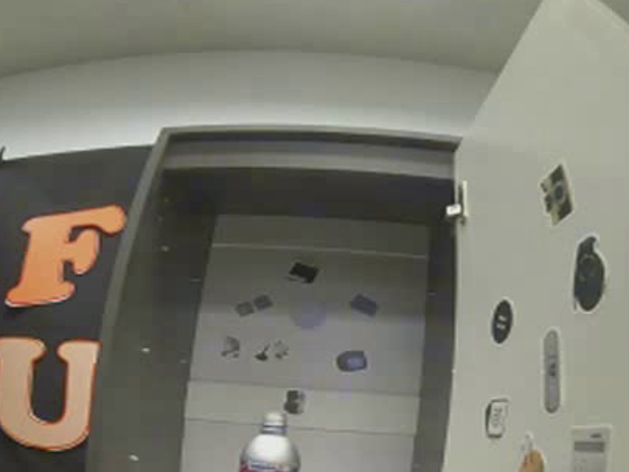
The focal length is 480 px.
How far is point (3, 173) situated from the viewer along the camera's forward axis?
3.739 ft

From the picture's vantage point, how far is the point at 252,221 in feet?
2.784

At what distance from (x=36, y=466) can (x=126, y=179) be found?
2.803ft

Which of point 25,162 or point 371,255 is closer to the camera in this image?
point 371,255

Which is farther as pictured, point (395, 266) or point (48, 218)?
point (48, 218)

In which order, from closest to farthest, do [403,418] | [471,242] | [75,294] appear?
[471,242]
[403,418]
[75,294]

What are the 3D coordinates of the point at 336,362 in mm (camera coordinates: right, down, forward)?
(35, 231, 735)

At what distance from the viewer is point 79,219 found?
1.108 meters

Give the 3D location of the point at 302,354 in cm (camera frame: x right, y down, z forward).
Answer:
(-2.0, 21.9, 74.3)

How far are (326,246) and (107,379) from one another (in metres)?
0.467

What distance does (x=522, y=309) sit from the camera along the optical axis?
0.329 metres

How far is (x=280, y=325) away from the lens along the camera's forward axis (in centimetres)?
76.5

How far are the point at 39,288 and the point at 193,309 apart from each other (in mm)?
565

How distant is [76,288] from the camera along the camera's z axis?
3.390 feet

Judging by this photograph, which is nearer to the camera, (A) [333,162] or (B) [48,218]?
(A) [333,162]

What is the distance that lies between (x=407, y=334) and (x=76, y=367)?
2.454 feet

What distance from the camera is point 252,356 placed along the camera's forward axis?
0.744 meters

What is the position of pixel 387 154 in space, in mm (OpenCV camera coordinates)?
(93, -129, 610)

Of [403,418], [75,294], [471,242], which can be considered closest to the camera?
[471,242]

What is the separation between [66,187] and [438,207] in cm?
96.1

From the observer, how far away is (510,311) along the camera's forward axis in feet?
1.154

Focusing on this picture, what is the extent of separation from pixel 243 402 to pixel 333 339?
18.9cm

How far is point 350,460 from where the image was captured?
0.666 meters
